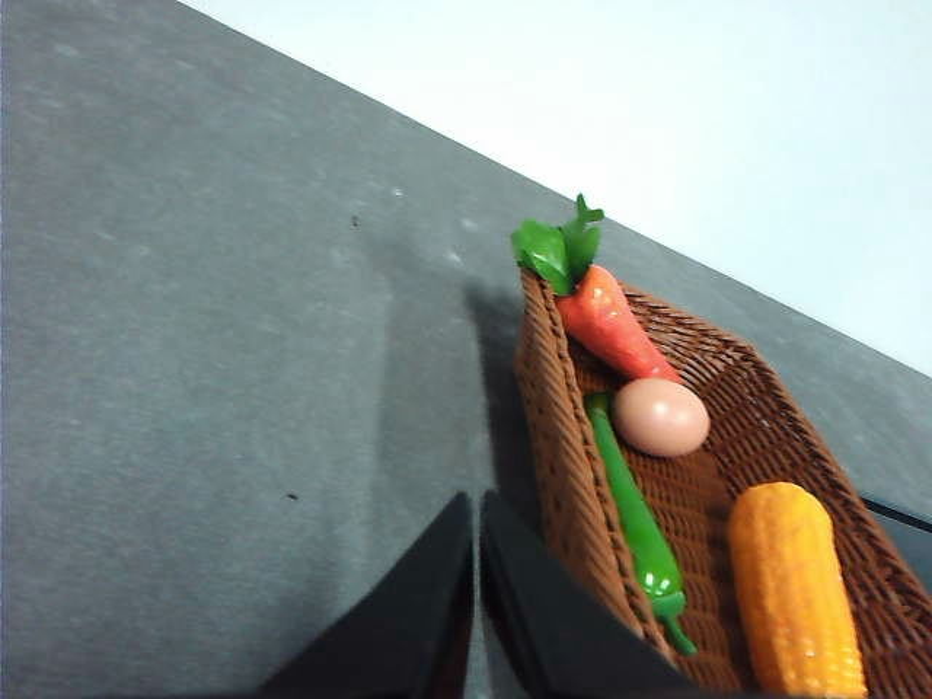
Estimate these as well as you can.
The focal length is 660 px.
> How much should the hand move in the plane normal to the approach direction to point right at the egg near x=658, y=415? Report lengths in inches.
To center the egg near x=658, y=415 on the tool axis, the gripper moves 4.0 in to the right and 3.6 in down.
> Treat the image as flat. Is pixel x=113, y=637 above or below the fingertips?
In the image, pixel x=113, y=637 is below the fingertips.
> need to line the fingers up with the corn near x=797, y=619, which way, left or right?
Looks like right.
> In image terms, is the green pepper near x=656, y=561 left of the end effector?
no
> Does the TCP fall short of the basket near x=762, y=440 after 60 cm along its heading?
no
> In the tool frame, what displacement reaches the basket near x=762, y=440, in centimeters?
The gripper should go 17.8 cm to the right, 12.8 cm down and 26.6 cm forward.
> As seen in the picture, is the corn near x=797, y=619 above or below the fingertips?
The corn near x=797, y=619 appears below the fingertips in the picture.
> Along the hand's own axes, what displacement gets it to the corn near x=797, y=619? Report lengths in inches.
In the end effector's own frame, reaching the corn near x=797, y=619 takes a move of 5.1 in to the right, 5.0 in down and 4.4 in forward.
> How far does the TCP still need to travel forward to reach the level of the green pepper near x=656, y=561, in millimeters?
I'd say 111 mm.
